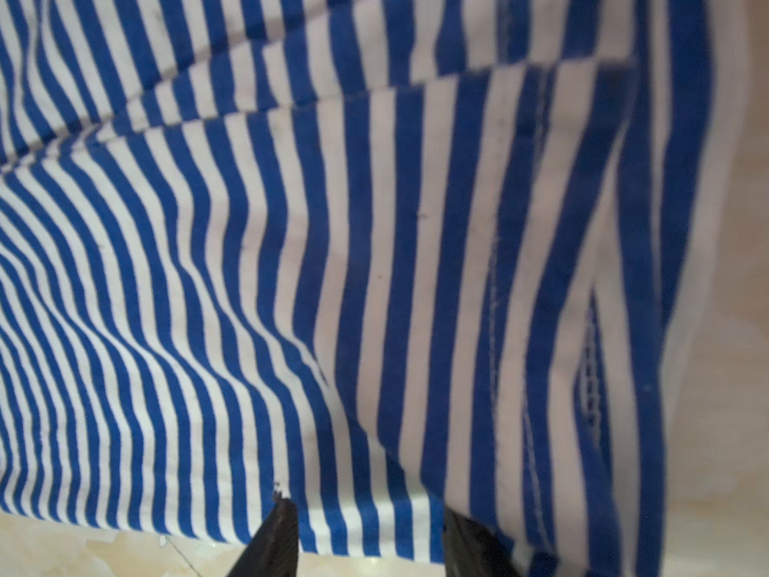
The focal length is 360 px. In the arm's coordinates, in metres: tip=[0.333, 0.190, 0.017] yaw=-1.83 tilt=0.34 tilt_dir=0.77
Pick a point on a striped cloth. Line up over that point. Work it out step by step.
Striped cloth: at (313, 247)
Going straight down, the gripper lands at: (382, 501)
Offset right in the picture ≈ -0.017 m
Offset up in the picture ≈ 0.066 m
Picture right, in the arm's axes = (cos(yaw), sin(yaw)) = (cos(-1.83), sin(-1.83)) = (-0.256, -0.967)
Picture up, in the arm's axes = (-sin(yaw), cos(yaw)) = (0.967, -0.256)
Move = offset right * picture right + offset up * picture up = -0.017 * (-0.256, -0.967) + 0.066 * (0.967, -0.256) = (0.068, 0.000) m
Goal = tip + move = (0.333, 0.190) + (0.068, 0.000) = (0.401, 0.190) m
Length of the move = sqrt(0.068^2 + 0.000^2) = 0.068 m
Lined up before the move (within 0.02 m)? 0.068 >= 0.02, so no
